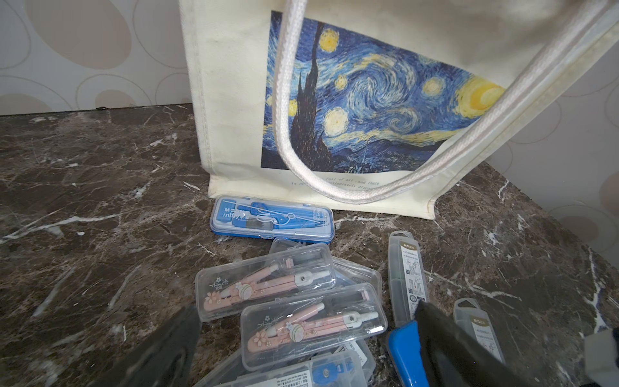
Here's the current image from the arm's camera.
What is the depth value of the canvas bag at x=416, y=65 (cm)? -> Roughly 19.6 centimetres from the viewpoint.
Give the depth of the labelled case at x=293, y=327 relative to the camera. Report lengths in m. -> Roughly 0.192 metres from the viewpoint.
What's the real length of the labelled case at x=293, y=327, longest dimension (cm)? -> It's 13.8 centimetres long.
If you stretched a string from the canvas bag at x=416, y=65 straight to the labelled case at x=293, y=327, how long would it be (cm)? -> Just about 24.6 centimetres.
